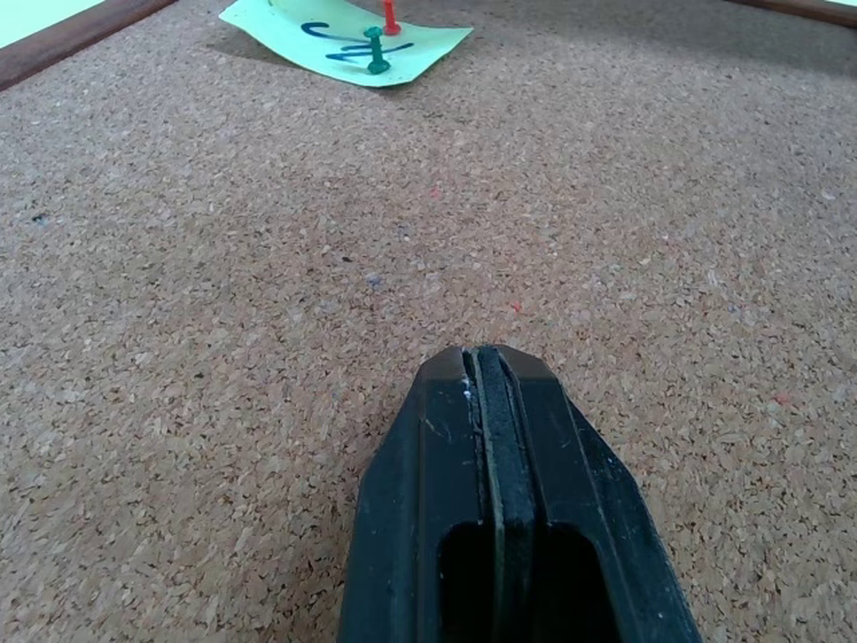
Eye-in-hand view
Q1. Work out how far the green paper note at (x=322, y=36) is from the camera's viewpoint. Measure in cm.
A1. Roughly 19.3 centimetres.

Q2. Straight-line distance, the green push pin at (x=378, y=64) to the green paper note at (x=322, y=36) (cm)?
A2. Roughly 3.3 centimetres.

